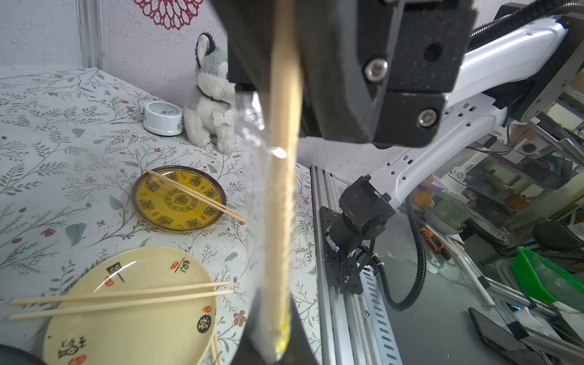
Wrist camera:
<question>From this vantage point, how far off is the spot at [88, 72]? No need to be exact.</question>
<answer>about 0.56 m</answer>
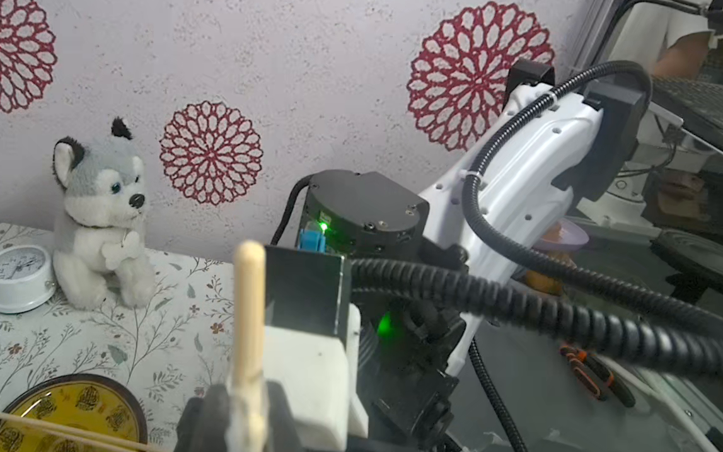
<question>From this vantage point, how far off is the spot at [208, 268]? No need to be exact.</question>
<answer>about 0.68 m</answer>
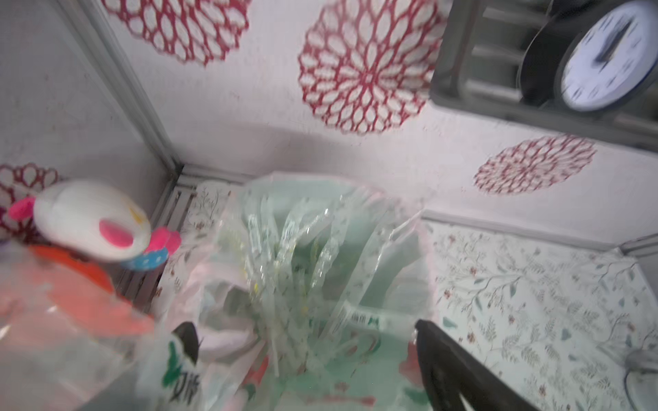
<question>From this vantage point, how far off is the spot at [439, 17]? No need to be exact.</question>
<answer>about 0.25 m</answer>
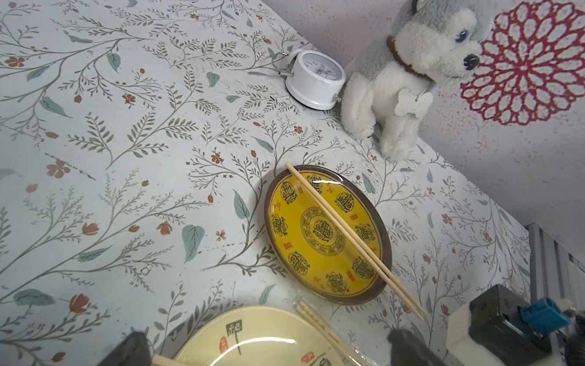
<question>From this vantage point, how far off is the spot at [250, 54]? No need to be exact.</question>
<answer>about 0.47 m</answer>
